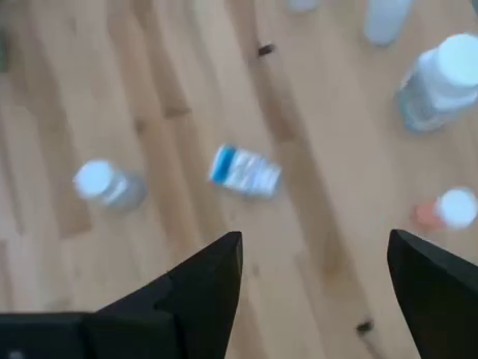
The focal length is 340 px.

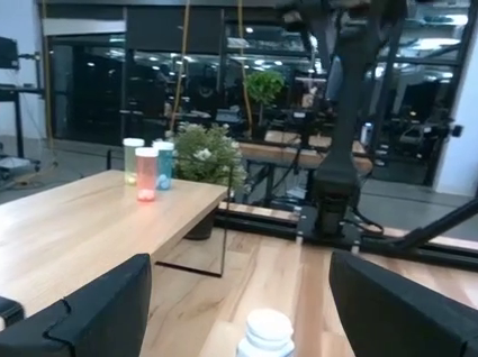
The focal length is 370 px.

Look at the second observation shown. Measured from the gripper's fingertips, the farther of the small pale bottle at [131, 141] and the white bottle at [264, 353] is the small pale bottle.
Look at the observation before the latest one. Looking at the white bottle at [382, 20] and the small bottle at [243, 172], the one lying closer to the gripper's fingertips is the white bottle.
